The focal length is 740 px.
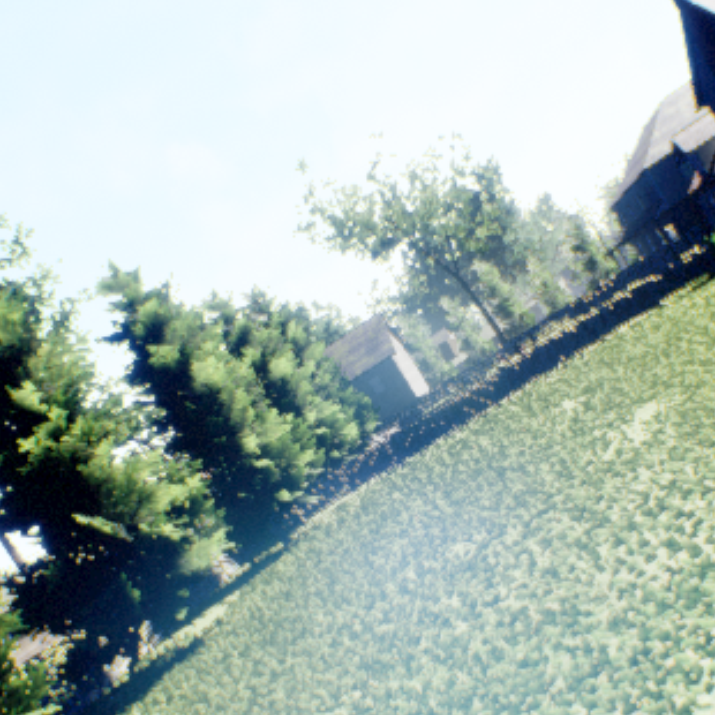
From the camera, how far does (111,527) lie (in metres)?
17.4

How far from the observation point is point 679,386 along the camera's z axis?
41.9ft

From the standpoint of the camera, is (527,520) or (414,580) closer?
(527,520)

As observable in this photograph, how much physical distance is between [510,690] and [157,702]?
10.8 meters

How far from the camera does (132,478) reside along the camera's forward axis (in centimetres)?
1770

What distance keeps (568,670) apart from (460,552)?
18.7 feet

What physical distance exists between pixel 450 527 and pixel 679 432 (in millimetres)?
4643

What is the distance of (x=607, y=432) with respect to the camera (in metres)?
13.0

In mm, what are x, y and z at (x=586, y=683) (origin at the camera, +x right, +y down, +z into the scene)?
(1730, 2473, 5212)

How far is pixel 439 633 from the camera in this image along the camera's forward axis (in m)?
8.15

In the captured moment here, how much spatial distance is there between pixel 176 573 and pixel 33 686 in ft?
17.9

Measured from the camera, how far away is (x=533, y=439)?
55.4 ft

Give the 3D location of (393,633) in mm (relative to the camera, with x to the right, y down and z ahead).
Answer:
(470, 3596, 9205)

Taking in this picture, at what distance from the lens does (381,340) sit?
234 feet

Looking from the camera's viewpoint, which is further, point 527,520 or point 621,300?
point 621,300

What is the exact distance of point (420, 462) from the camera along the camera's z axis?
2684 centimetres

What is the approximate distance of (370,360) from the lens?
70.1 meters

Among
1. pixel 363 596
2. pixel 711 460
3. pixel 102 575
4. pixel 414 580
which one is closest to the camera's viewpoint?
pixel 711 460

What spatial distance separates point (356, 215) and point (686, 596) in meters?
59.9

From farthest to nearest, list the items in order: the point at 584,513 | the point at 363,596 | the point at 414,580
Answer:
the point at 363,596
the point at 414,580
the point at 584,513

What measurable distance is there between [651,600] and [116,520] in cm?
1474

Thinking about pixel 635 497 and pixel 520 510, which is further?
pixel 520 510

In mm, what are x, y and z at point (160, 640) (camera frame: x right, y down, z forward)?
(-6200, 9049, 23089)
